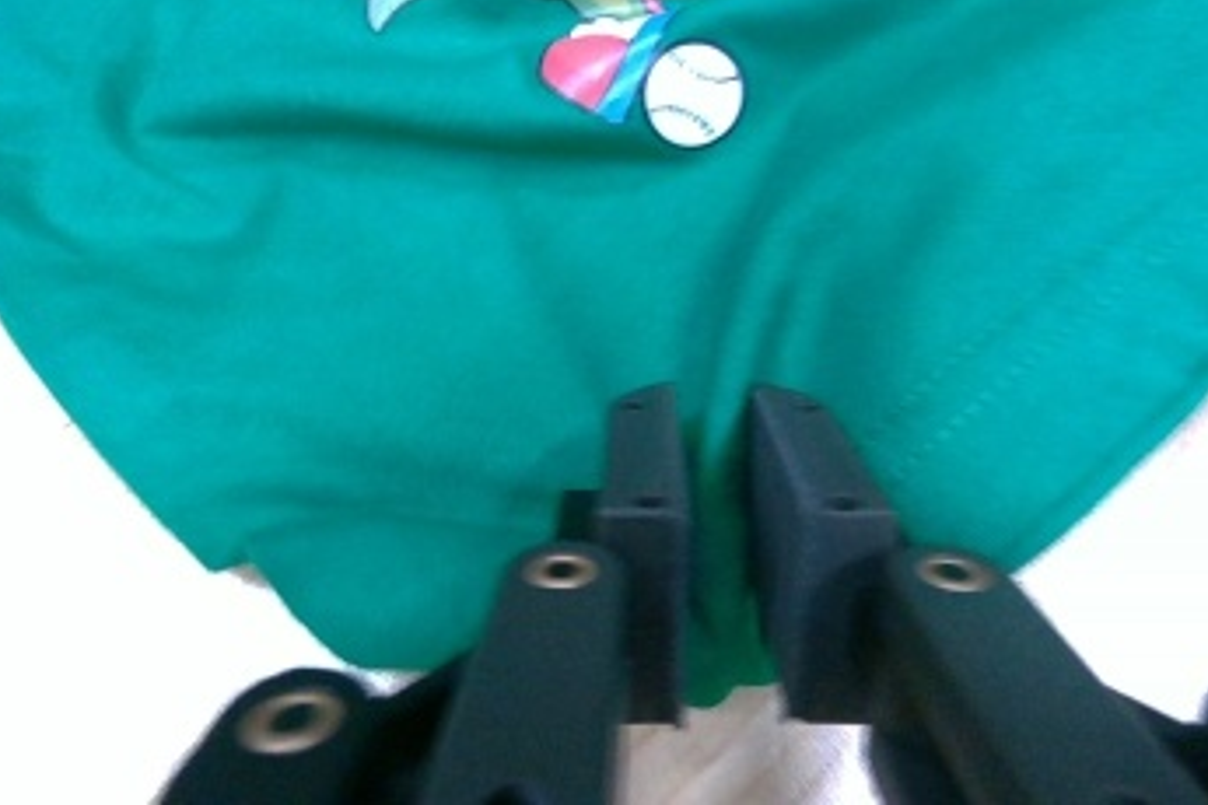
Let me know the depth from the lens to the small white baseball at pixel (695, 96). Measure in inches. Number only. 5.1
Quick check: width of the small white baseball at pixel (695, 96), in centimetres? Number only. 1.6
